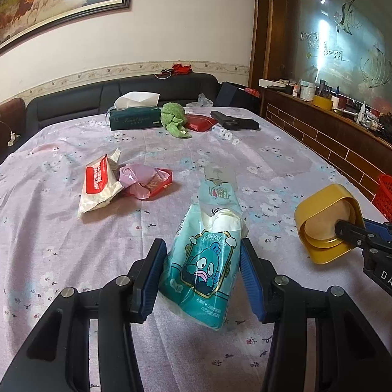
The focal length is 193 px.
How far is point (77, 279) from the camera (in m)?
0.149
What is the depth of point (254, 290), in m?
0.077
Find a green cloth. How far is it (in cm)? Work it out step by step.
Position in the image: (174, 119)
Opposite edges: (161, 124), (186, 118)
Span in pixels = √((186 - 161)² + (124 - 118)²) = 26 px
Physical span ≈ 6.7 cm
Depth = focal length × physical span / span in pixels = 193 × 6.7 / 26 = 49.7 cm
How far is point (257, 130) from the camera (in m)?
0.545
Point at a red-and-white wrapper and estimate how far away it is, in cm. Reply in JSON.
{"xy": [99, 186], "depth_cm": 23.0}
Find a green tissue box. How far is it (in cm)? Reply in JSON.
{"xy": [135, 119], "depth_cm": 46.4}
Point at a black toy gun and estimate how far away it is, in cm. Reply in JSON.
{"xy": [235, 122], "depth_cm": 52.7}
